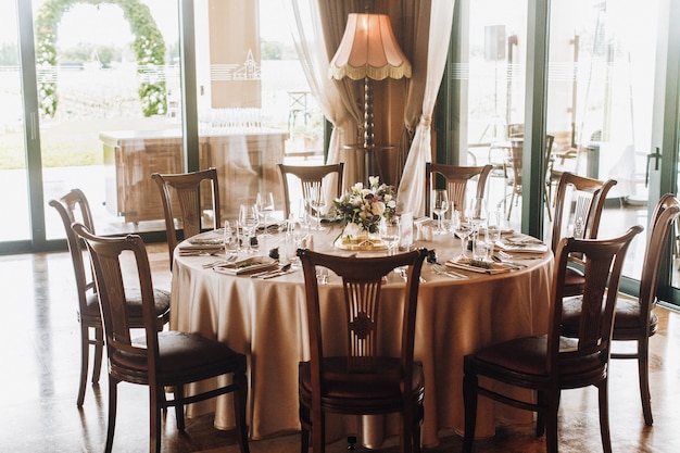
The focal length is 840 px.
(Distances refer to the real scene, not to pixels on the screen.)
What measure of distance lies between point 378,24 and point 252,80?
1.53 meters

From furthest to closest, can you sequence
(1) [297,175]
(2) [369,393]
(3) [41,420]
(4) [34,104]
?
(4) [34,104] → (1) [297,175] → (3) [41,420] → (2) [369,393]

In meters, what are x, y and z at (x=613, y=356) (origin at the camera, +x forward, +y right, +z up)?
(3.76, 1.22, -0.58)

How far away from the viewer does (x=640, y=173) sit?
5605mm

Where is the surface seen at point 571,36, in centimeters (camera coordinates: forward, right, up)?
(602, 165, 136)

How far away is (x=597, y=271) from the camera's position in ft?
10.2

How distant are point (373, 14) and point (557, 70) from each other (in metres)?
1.47

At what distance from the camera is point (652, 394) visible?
4.09 meters

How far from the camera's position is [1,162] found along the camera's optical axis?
23.5 feet

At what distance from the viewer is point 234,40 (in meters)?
7.46

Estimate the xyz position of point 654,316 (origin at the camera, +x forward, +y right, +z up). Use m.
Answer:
(3.85, 1.44, -0.41)

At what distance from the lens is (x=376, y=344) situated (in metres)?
3.09

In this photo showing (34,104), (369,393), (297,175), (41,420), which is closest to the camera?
(369,393)

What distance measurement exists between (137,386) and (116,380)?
2.87 ft

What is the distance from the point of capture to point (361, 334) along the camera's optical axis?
2980 mm

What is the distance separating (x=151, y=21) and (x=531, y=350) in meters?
5.27

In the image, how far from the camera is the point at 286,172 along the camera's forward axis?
17.3 ft

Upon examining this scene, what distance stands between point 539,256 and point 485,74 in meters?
3.35

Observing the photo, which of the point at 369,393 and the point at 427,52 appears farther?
the point at 427,52

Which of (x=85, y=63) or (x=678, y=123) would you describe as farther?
(x=85, y=63)

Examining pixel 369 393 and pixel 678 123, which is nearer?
pixel 369 393

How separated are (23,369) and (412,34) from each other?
14.4ft

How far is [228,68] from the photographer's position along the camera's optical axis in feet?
24.6
